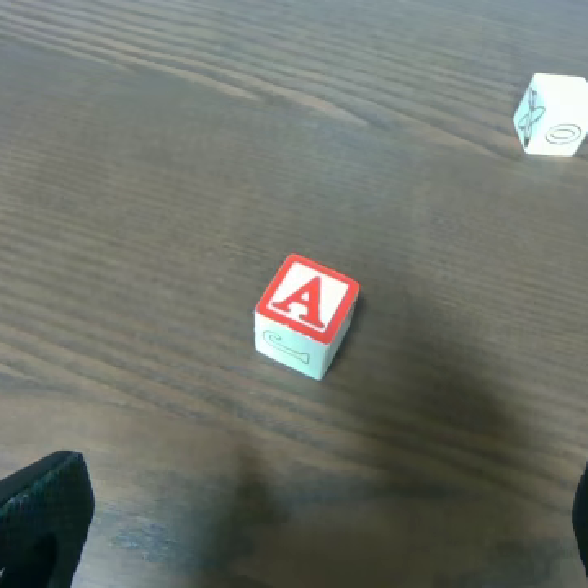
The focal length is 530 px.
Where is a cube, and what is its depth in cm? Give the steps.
Pixel: (304, 309)
Edge pixels: (280, 361), (326, 269)
Size in the image = sqrt((326 - 280)^2 + (361 - 269)^2) = 103 px
Real size ≈ 3.9 cm
Depth = focal length * real size / size in the image = 530 * 3.9 / 103 = 20.1 cm
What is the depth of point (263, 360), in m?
0.21
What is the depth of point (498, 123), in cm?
30.3
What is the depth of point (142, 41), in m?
0.31
